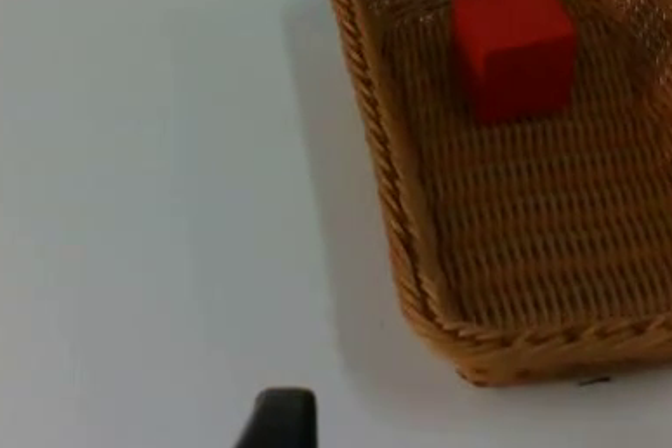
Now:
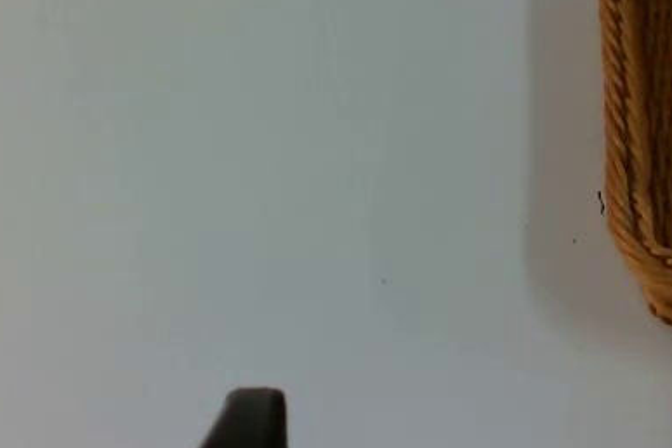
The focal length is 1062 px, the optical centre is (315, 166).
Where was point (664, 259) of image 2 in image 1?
[455, 332]
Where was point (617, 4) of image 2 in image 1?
[370, 89]
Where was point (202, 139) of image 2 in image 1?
out of view
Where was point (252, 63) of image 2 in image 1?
[32, 208]
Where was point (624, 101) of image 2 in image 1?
[394, 183]
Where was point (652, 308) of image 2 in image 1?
[460, 374]
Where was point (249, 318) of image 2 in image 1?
out of view
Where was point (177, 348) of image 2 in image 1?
out of view
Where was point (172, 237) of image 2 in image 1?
out of view
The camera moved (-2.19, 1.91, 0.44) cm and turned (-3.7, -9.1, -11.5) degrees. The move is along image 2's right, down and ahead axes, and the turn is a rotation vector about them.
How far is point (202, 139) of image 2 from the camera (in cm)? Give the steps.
Match in image 1: out of view, so can't triangulate
Estimated depth ≈ 51.5 cm
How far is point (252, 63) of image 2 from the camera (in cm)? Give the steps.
Match in image 1: (32, 208)
Lens distortion: small
Corrected for the turn = (32, 208) rotated by (3.7, 9.1, 11.5) degrees = (210, 100)
Shift in x = 210 - 252 = -42 px
Pixels from centre = 210 - 315 = -105 px
Depth = (focal length · move right - pixels from centre · move ahead) / shift = (1062 · (-2.19) - (-105) · 0.44) / (-42) = (-2325.78 - (-46.2)) / (-42) = -2279.58 / (-42) = 54.3 cm
